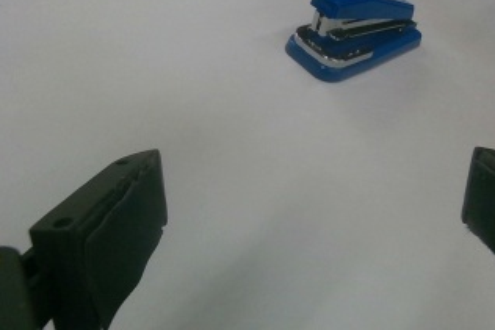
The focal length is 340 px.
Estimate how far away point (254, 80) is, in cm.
24.3
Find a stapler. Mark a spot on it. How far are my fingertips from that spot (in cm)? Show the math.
Where the fingertips would meet: at (309, 165), depth ≈ 11.4 cm
Stapler: at (359, 32), depth ≈ 26.6 cm
Forward = object depth - fingertip depth = 26.6 - 11.4 = 15.2 cm
Right of the fingertips ≈ 5.2 cm
Down from the fingertips ≈ -9.4 cm
Total distance = sqrt(forward^2 + right^2 + down^2) = sqrt(15.2^2 + 5.2^2 + (-9.4)^2) = 18.6 cm
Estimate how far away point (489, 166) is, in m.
0.082
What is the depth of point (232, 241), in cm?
15.9
